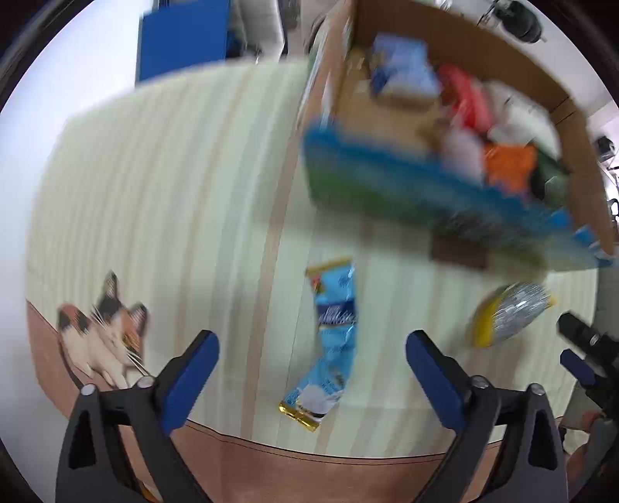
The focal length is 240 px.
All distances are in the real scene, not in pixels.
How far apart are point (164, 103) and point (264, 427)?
0.416 m

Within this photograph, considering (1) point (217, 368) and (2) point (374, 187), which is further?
(1) point (217, 368)

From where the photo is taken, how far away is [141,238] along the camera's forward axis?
0.702ft

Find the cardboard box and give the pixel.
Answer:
[456,35]

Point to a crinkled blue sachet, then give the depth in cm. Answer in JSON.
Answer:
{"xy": [332, 340], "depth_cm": 19.8}

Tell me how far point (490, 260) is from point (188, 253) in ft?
0.998

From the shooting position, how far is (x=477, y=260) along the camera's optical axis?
0.196 meters

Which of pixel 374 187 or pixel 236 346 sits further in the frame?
pixel 236 346

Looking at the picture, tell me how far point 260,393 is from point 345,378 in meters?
0.082

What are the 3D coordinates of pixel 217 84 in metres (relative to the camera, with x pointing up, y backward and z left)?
(0.226, -0.221, 0.119)

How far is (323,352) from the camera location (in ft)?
0.654

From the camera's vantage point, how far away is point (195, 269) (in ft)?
0.685

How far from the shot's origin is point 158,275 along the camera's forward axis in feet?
0.691

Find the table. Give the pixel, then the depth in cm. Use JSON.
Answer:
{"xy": [162, 186], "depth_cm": 21.6}

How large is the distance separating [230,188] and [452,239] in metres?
0.218

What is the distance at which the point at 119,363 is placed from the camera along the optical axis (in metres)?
0.209

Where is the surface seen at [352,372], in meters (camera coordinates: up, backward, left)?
(-0.099, -0.196, -0.037)

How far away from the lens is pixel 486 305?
19.2 cm

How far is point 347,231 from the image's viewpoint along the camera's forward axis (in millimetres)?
205

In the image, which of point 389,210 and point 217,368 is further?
point 217,368
